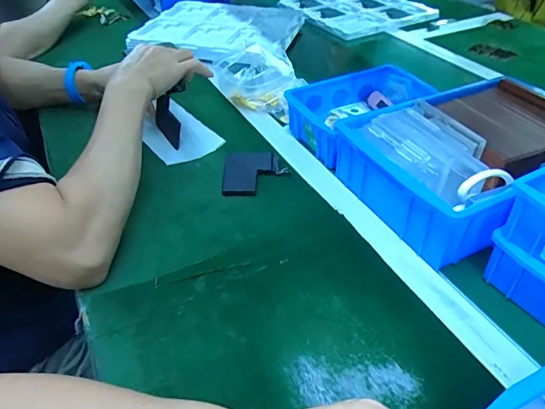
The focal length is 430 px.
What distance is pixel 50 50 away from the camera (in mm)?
950

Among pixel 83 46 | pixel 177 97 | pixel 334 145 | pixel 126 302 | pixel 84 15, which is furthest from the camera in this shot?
pixel 84 15

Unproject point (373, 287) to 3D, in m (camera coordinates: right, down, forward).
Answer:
(0.101, 0.084, 0.434)

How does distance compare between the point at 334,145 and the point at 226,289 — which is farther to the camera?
the point at 334,145

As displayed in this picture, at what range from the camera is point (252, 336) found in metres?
0.389

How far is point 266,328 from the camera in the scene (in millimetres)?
395

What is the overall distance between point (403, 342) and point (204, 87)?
55.1cm

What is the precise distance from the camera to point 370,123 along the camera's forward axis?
0.538 m

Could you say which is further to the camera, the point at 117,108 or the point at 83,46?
the point at 83,46

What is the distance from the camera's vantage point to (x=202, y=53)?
2.853ft

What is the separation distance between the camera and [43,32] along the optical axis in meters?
0.909

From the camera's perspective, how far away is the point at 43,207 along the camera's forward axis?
1.262 ft

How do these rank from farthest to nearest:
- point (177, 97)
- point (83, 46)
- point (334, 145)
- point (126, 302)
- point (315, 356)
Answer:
point (83, 46), point (177, 97), point (334, 145), point (126, 302), point (315, 356)

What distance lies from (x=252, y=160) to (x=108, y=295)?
26.5 cm

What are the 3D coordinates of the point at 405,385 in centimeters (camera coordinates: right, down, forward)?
(11.0, 14.9, 35.4)

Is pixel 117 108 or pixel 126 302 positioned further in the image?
pixel 117 108

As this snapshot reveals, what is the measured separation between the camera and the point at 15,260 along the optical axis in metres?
0.390

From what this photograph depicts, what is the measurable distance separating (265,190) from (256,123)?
20.5 cm

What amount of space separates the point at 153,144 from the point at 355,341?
416 mm

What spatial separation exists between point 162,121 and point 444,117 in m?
0.395

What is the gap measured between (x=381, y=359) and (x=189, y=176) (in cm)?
34.1

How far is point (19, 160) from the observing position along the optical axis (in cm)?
38.3

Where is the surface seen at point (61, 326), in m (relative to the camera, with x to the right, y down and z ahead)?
(-0.288, 0.166, 0.582)
